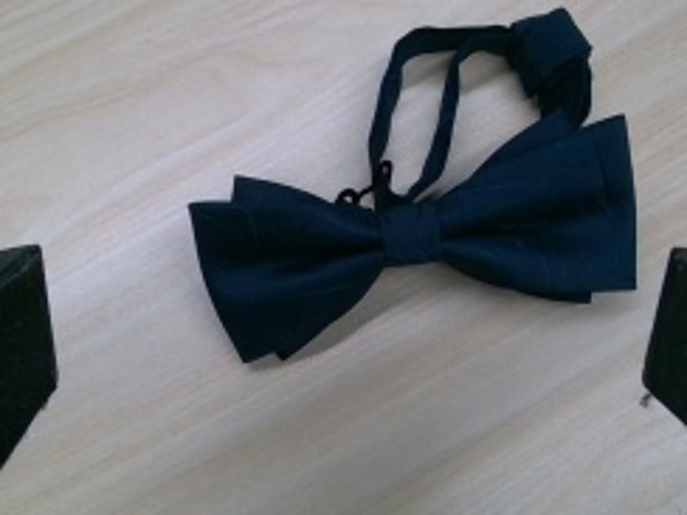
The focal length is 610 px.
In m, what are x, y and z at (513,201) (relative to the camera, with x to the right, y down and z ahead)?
(0.045, -0.015, 0.166)

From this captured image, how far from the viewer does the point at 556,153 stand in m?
0.16

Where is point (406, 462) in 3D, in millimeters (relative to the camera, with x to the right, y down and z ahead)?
(18, 58, 172)

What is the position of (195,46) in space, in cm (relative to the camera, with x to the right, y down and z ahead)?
(-5.2, -7.4, 21.4)

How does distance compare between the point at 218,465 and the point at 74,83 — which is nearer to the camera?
the point at 218,465

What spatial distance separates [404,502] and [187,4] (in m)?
0.18

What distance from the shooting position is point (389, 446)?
174mm

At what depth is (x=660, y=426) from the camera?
17.3 centimetres

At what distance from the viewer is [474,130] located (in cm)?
20.1

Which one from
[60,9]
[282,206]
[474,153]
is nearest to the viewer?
[282,206]

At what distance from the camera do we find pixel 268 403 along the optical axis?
0.584 ft

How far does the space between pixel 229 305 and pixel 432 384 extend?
6.3cm

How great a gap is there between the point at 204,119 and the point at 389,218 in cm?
7.9

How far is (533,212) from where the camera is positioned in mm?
168

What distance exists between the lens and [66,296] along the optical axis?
18.9cm

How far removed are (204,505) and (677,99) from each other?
192 millimetres

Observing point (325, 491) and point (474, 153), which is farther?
point (474, 153)

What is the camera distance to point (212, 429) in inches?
6.95

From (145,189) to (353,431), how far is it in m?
0.10

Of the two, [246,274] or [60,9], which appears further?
[60,9]

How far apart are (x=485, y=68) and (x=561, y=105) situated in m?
0.03

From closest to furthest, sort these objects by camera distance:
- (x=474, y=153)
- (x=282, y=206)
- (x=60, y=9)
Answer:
1. (x=282, y=206)
2. (x=474, y=153)
3. (x=60, y=9)

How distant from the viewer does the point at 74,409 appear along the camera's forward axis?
0.18 m
